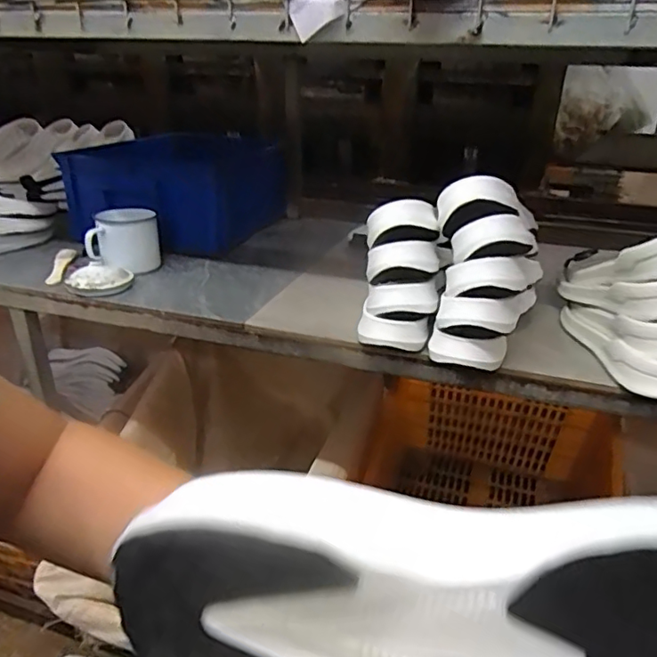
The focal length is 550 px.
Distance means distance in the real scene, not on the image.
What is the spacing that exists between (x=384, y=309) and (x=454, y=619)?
1.653 feet

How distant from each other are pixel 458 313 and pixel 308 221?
0.729 m

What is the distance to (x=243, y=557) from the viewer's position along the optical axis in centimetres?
20.4

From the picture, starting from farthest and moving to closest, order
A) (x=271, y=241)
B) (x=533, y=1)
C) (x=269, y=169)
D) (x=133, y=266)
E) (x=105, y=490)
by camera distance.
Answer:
1. (x=269, y=169)
2. (x=271, y=241)
3. (x=133, y=266)
4. (x=533, y=1)
5. (x=105, y=490)

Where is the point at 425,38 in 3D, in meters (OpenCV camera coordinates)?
(0.100, -0.297, 0.566)

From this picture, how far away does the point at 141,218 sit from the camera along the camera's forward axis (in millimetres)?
963

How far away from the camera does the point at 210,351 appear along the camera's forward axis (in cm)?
126.3

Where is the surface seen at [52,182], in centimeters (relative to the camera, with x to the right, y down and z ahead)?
(-63.9, -34.0, 127.9)

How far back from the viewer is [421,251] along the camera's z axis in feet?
2.232

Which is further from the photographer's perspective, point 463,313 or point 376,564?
point 463,313

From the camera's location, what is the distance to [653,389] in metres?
0.609

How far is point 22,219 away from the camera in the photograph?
3.357 feet

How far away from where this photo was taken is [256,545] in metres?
0.202

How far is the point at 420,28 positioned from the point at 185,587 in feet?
1.810

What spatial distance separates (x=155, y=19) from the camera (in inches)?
25.22

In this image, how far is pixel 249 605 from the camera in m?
0.215

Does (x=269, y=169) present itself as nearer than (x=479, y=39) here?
No

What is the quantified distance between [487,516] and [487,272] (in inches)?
16.90

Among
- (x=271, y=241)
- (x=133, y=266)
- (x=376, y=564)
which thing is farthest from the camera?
(x=271, y=241)

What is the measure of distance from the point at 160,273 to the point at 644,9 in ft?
2.525

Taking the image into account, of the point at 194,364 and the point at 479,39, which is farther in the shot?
the point at 194,364

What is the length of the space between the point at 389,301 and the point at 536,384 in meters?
0.205

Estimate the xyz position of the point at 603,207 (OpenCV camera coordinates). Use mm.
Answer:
(1034, -454, 2077)
